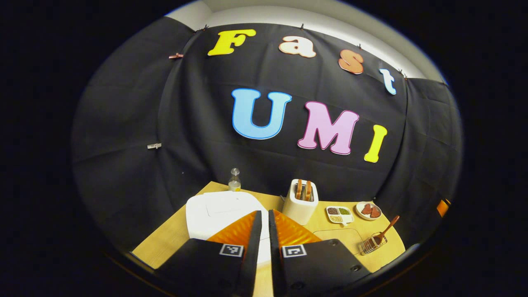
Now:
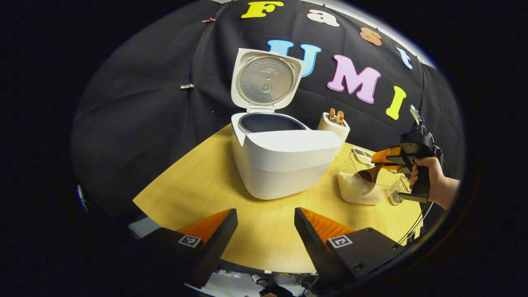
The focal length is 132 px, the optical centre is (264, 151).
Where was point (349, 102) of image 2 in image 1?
[323, 159]
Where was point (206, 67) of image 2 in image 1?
[172, 124]
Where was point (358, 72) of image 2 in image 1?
[333, 121]
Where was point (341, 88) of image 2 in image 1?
[314, 145]
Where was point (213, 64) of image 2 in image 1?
[178, 121]
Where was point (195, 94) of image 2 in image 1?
[163, 155]
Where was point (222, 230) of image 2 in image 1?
on the gripper
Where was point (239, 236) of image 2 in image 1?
out of view
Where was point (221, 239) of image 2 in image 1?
on the gripper
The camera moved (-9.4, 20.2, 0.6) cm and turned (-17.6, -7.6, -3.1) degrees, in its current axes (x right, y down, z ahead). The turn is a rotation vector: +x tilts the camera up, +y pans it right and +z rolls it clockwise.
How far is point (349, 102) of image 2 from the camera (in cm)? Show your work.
Same point in image 1: (323, 159)
Lens distortion: too large to triangulate
Estimated depth: about 63.9 cm
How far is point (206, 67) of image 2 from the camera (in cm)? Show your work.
Same point in image 1: (172, 124)
Lens distortion: too large to triangulate
Estimated depth: about 63.6 cm
